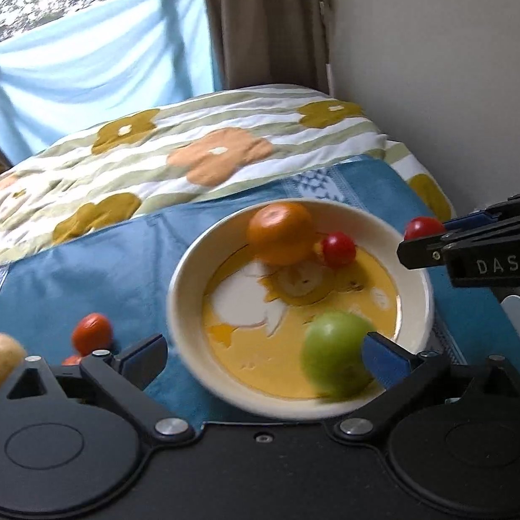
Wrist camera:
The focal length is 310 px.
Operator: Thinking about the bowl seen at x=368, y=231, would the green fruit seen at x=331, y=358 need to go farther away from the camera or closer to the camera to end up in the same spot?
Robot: Farther.
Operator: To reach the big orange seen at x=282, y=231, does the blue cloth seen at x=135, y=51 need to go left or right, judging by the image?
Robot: Right.
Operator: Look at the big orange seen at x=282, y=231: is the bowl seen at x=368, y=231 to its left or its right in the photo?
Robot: Right.
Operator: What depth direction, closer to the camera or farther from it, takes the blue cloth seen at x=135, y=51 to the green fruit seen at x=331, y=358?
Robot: Closer.
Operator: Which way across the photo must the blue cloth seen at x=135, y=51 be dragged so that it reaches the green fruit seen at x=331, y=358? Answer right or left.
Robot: Right.
